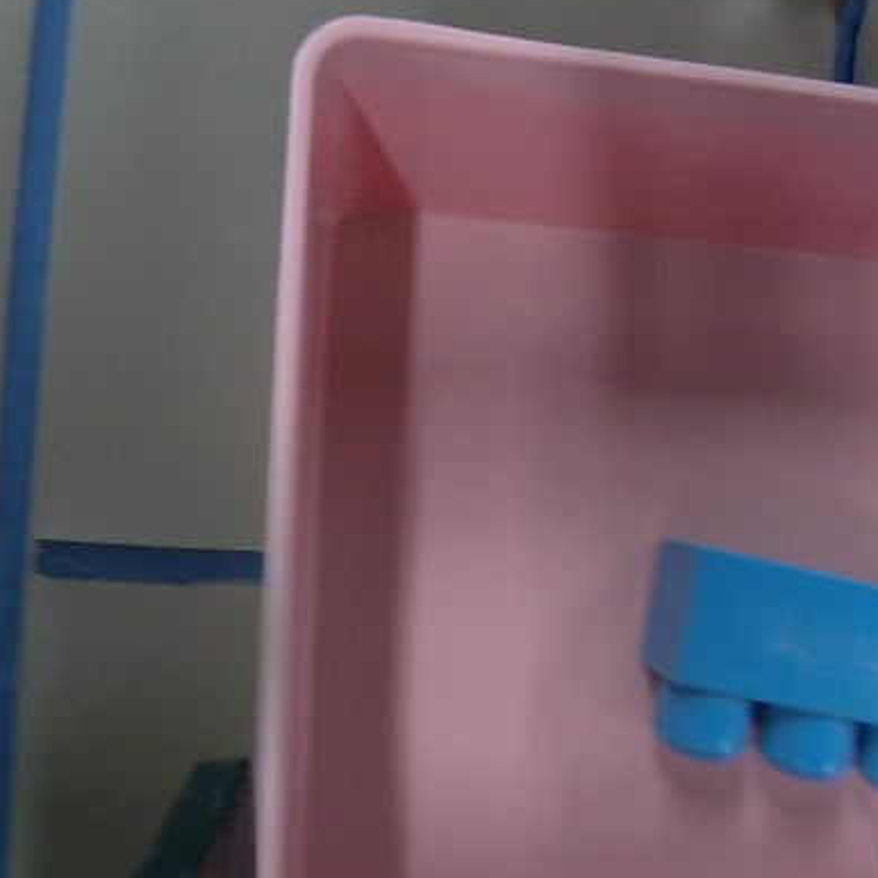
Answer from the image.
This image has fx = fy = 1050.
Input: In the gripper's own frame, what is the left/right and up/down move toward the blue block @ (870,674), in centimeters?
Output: right: 9.1 centimeters; down: 3.6 centimeters
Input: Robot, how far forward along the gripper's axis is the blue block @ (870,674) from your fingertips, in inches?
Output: about 5.2 inches
